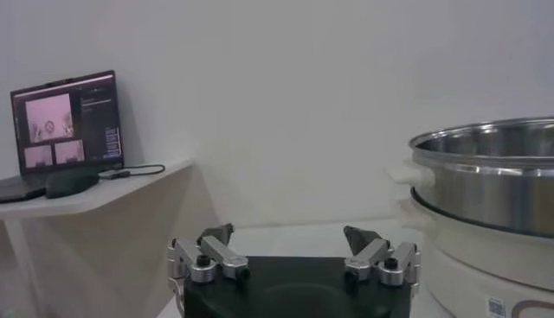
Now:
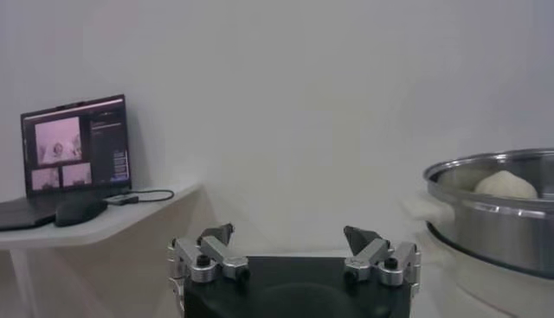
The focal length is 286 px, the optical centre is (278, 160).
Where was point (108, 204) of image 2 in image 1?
[100, 178]
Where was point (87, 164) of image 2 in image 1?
[80, 141]
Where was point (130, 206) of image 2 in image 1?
[121, 179]
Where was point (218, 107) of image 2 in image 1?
[209, 82]
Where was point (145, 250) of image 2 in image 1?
[140, 226]
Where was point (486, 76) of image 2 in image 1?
[480, 47]
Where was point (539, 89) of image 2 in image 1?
[532, 60]
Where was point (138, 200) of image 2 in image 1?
[129, 174]
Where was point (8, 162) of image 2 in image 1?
[0, 140]
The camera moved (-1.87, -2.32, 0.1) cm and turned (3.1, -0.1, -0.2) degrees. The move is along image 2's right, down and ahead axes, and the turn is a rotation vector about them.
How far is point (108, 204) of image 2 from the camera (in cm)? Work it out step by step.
Same point in image 1: (100, 178)
Lens distortion: small
Without the rotation = (100, 178) rotated by (-3.1, 0.1, 0.2) degrees = (100, 193)
Shift in y = 193 − 204 = -11 px
Pixels from centre = 193 − 160 = 33 px
Depth = (focal length × move down − pixels from centre × move ahead) / shift = (286 × (-2.32) − 33 × 0.1) / (-11) = (-663.52 − 3.3) / (-11) = -666.82 / (-11) = 60.6 cm
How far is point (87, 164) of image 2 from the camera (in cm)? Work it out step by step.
Same point in image 1: (80, 141)
Lens distortion: small
Without the rotation = (80, 141) rotated by (-3.1, 0.1, 0.2) degrees = (81, 156)
Shift in y = 156 − 164 = -8 px, too small to triangulate
Estimated depth ≈ 77.6 cm
